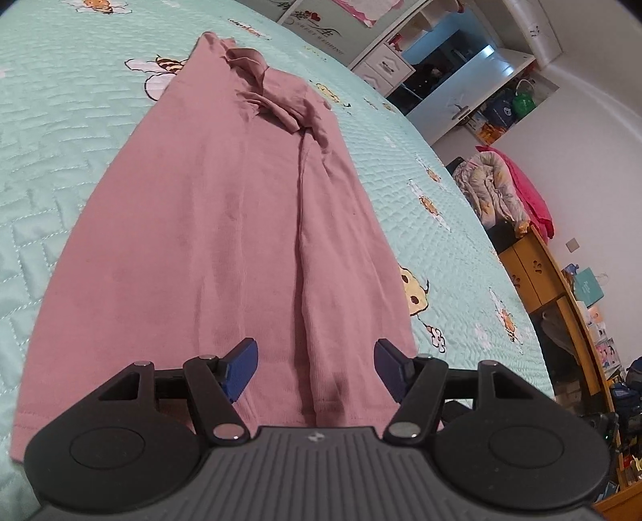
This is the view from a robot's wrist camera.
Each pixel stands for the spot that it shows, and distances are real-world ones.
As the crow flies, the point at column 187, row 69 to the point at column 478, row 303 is 59.3 centimetres.
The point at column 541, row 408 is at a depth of 5.5 centimetres.
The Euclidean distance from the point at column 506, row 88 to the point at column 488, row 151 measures 134.4 centimetres.
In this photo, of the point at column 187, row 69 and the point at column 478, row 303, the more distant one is the point at column 478, row 303.
